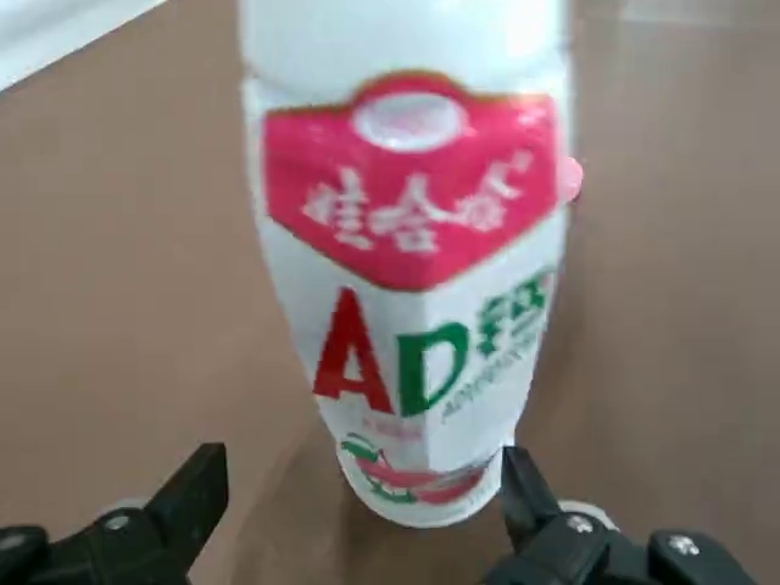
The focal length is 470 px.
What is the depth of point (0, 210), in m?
0.314
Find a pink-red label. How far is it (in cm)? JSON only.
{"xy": [407, 183], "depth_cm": 7.3}
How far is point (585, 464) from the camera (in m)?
0.183
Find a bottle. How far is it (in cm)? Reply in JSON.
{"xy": [410, 121], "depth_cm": 7.0}
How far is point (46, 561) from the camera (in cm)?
9.3
